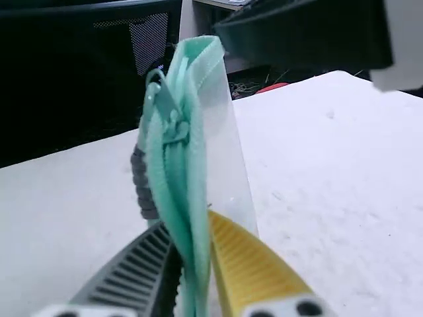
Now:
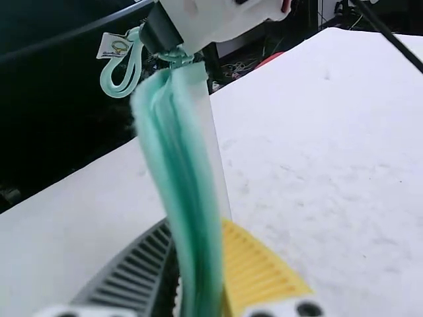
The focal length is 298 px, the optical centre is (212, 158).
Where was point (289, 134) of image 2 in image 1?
[286, 163]
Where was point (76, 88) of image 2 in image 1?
[76, 72]
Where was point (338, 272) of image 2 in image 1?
hidden
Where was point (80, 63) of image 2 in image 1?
[88, 48]
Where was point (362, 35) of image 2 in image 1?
[368, 85]
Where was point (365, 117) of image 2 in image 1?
[363, 162]
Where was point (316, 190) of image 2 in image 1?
[307, 225]
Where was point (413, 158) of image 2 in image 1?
[405, 212]
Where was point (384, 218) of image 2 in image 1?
[372, 267]
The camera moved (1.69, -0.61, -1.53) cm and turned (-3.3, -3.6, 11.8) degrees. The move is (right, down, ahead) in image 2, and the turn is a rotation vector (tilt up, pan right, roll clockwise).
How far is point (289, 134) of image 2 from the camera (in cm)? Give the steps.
Match in image 1: (286, 163)
Lens distortion: small
Corrected for the turn = (286, 163) rotated by (3.3, 3.6, -11.8) degrees = (304, 128)
Shift in x = 304 − 289 = 15 px
Pixels from centre = 304 − 212 = 92 px
Depth = (focal length × move right − pixels from centre × move ahead) ÷ shift = (298 × 1.69 − 92 × (-1.53)) ÷ 15 = (503.62 − (-140.76)) ÷ 15 = 644.38 ÷ 15 = 43.0 cm
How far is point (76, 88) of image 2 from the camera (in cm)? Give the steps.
Match in image 1: (76, 72)
Lens distortion: small
Corrected for the turn = (76, 72) rotated by (3.3, 3.6, -11.8) degrees = (80, 84)
Shift in x = 80 − 76 = 4 px, too small to triangulate
Depth by eye ≈ 64.7 cm
